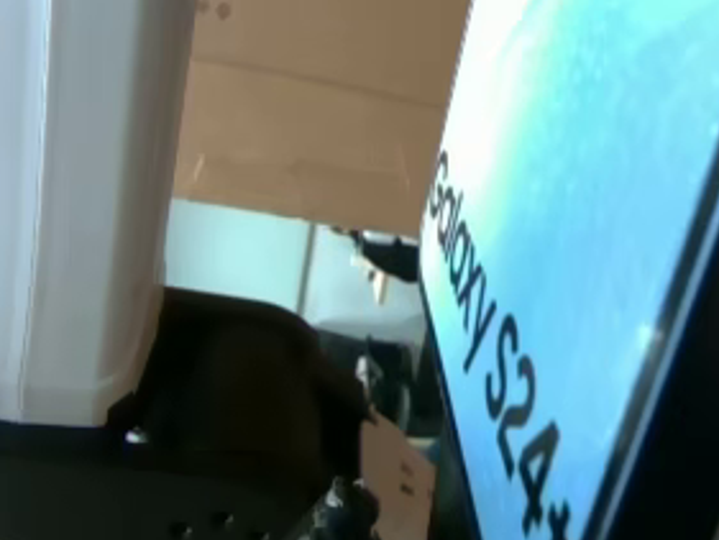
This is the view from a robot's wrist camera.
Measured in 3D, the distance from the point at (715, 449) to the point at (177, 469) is 24.6 cm.
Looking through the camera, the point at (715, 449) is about 4.4 cm away.
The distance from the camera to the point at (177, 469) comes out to 27.3 cm.
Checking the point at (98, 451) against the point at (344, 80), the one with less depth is the point at (98, 451).
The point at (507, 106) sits 8.1 cm from the camera.
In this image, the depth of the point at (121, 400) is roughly 28.4 cm.
